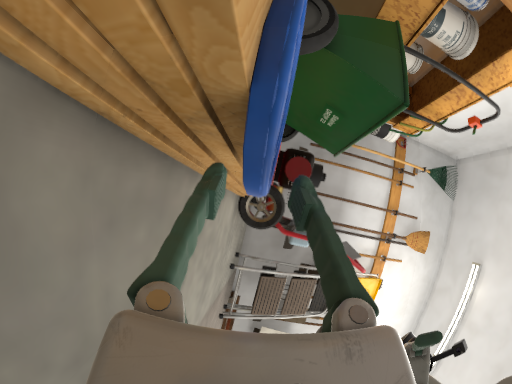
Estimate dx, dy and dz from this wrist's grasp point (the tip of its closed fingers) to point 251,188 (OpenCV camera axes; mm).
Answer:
(-7, 0, 30)

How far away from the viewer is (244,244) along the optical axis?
2.11 meters

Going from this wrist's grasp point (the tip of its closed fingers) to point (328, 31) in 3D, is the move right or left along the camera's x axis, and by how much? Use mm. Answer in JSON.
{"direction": "right", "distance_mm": 144}

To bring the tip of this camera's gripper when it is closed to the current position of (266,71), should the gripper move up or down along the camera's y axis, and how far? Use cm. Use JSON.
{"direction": "up", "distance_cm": 7.5}

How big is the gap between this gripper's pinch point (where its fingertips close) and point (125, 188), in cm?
17.9

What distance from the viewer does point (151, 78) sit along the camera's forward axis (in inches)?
4.63

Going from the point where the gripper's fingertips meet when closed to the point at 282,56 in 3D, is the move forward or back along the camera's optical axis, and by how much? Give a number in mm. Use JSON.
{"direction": "back", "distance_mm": 59}

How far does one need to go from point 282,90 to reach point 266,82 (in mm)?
12

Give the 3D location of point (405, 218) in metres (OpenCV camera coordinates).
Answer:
(1.716, 0.304, 1.986)

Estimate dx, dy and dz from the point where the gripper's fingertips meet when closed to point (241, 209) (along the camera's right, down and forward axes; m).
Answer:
(-0.083, 0.102, 0.999)

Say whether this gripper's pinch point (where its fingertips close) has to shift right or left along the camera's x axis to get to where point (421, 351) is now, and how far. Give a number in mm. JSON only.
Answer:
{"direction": "right", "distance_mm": 250}

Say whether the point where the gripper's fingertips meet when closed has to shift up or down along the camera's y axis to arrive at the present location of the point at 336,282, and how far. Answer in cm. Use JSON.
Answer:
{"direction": "down", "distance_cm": 4.8}

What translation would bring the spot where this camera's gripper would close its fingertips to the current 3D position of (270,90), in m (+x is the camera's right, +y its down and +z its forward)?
(0.007, -0.062, -0.050)

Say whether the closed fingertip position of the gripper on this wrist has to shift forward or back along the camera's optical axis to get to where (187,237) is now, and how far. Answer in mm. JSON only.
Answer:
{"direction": "back", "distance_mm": 77}

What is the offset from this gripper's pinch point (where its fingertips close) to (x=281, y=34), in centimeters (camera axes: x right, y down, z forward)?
(1.5, -10.2, -6.4)

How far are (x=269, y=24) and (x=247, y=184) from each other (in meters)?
0.14

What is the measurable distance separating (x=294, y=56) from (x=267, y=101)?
0.698 feet

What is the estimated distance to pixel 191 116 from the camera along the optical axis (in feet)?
0.59

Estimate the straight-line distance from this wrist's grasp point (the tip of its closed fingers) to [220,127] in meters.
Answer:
0.08

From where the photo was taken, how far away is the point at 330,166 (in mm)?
2076
